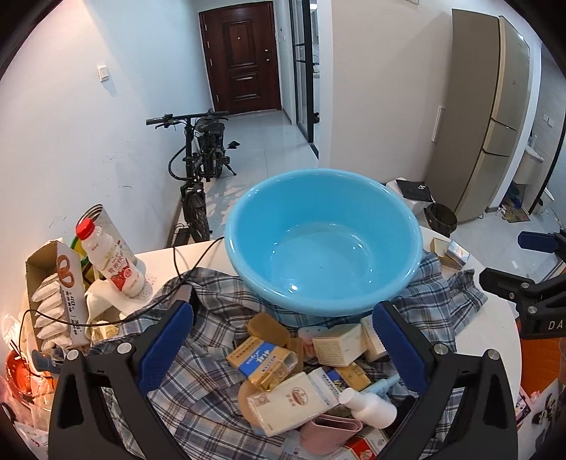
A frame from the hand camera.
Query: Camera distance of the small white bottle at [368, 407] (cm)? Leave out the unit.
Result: 17.7
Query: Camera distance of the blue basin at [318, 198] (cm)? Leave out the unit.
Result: 43.7
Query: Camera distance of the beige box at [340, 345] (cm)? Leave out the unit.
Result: 23.4
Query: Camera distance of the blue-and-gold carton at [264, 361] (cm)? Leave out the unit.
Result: 22.1
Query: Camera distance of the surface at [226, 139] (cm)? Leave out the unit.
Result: 265.7
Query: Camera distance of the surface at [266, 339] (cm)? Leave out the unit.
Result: 27.6
